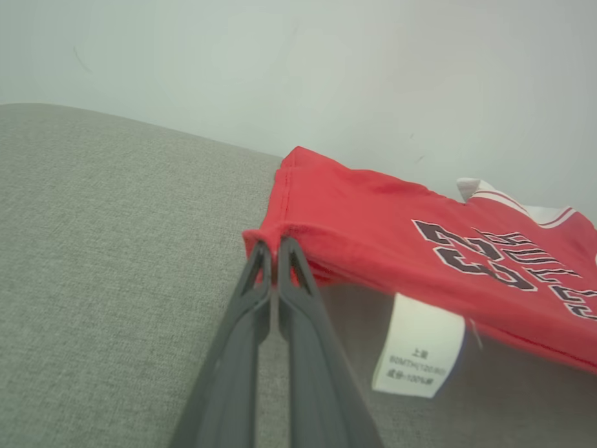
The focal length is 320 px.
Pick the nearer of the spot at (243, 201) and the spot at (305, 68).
the spot at (243, 201)
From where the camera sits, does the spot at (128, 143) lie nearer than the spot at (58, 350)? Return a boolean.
false
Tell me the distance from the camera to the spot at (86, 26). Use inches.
17.0 inches
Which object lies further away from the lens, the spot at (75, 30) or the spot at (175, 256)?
the spot at (75, 30)
